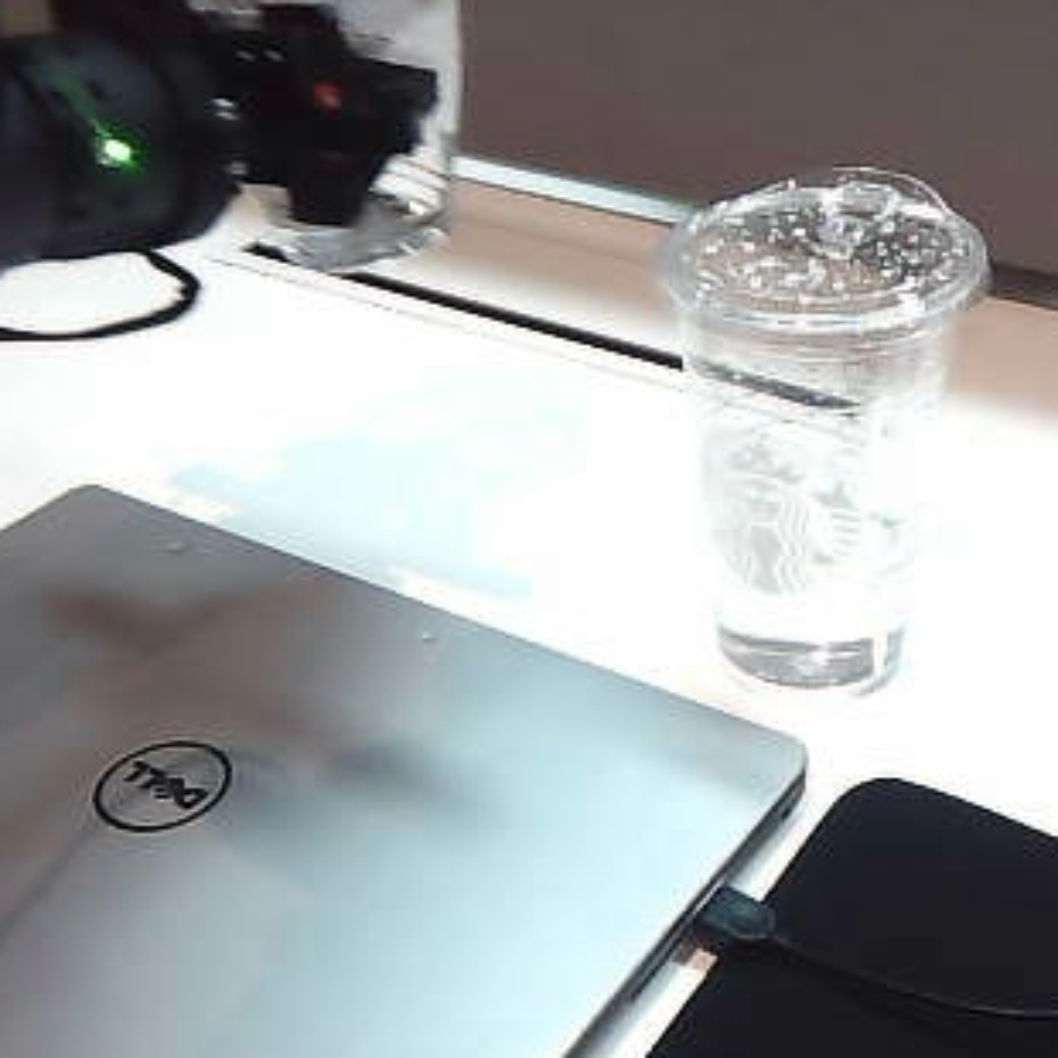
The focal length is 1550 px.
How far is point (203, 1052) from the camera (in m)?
0.39
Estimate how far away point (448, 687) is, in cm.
49.7
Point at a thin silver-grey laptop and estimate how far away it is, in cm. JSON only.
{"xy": [206, 875], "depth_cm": 43.5}
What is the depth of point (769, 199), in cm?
47.3
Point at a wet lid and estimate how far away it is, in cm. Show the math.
Pixel: (834, 250)
Edge pixels: (667, 250), (984, 250)
Span in the image = 984 - 667 = 317 px
True span: about 9.2 cm
Distance from the camera = focal length * true span / span in the image = 1550 * 9.2 / 317 = 45.0 cm
